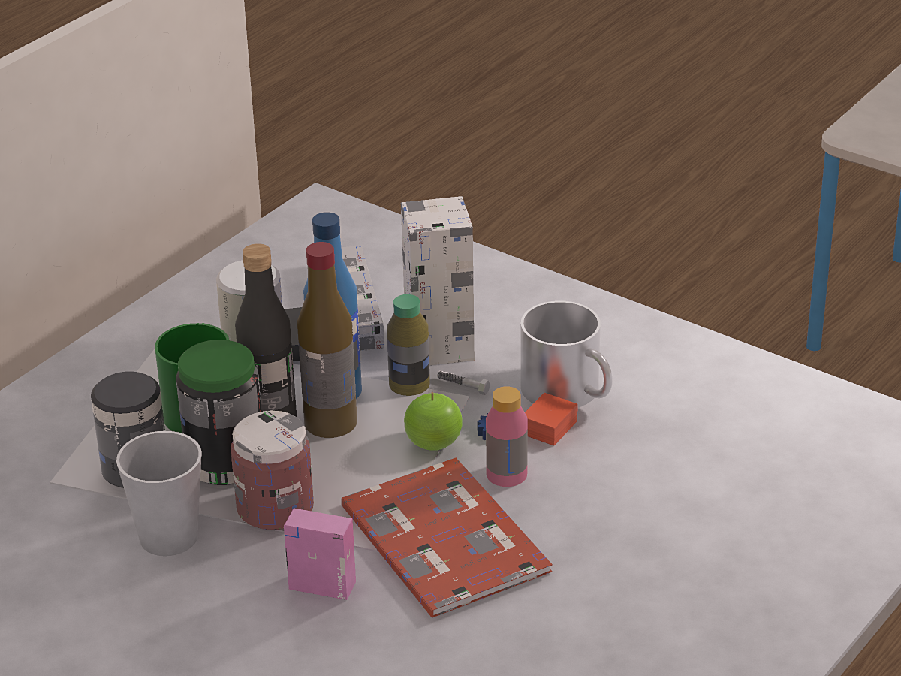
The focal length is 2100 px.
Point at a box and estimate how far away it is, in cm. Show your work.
Location: (320, 553)
Endpoints: (286, 556), (353, 552)
Span in pixels = √((353 − 286)² + (556 − 552)²) = 67 px
Actual span ≈ 7.0 cm
Depth = focal length × actual span / span in pixels = 2100 × 7.0 / 67 = 219.4 cm
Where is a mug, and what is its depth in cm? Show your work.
Location: (562, 353)
Endpoints: (566, 399), (567, 301)
Span in pixels = √((567 − 566)² + (399 − 301)²) = 98 px
Actual span ≈ 11.8 cm
Depth = focal length × actual span / span in pixels = 2100 × 11.8 / 98 = 252.9 cm
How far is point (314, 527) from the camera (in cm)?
209.3
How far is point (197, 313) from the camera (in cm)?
256.6
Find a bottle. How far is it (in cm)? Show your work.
Location: (266, 332)
Endpoints: (235, 333), (290, 328)
Span in pixels = √((290 − 235)² + (333 − 328)²) = 55 px
Actual span ≈ 5.9 cm
Depth = focal length × actual span / span in pixels = 2100 × 5.9 / 55 = 225.3 cm
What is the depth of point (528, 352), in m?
2.37
